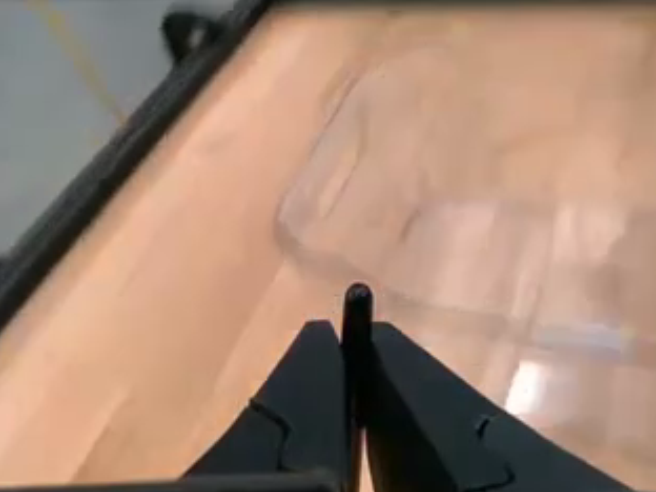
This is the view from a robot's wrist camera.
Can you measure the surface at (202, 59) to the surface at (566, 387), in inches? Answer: 16.6
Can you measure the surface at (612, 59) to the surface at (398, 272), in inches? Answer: 9.7
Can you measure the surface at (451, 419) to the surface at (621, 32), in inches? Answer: 20.9
